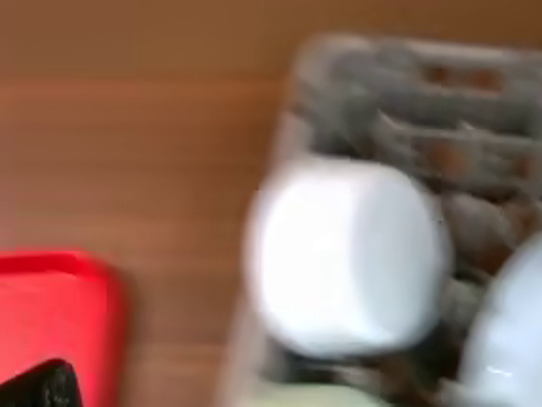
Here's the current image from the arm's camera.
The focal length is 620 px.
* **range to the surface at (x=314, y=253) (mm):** 303
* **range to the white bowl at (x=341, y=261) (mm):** 298
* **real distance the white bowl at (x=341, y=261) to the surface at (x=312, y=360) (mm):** 79
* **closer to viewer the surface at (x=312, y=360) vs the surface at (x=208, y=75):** surface at (x=312, y=360)
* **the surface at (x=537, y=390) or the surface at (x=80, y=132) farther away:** surface at (x=80, y=132)
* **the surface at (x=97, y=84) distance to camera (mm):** 552
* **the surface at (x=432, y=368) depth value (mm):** 374
